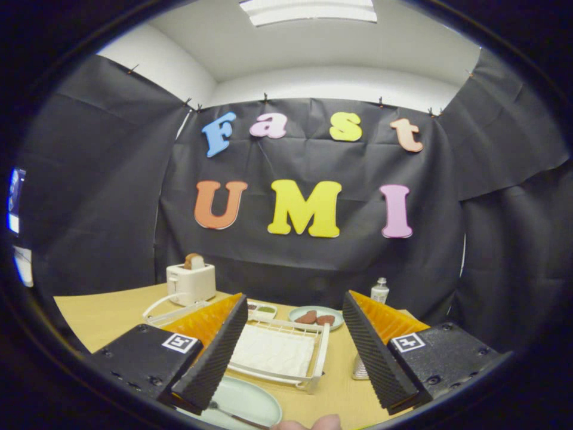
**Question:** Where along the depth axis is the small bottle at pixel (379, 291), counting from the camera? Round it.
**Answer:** 53 centimetres

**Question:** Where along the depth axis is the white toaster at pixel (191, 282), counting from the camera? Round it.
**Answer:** 58 centimetres

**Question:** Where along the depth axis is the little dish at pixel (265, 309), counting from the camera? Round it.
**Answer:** 68 centimetres

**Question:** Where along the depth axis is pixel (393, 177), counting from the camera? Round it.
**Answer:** 93 centimetres

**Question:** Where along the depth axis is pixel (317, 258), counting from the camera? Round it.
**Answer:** 90 centimetres

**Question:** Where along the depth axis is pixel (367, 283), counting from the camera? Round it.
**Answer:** 83 centimetres

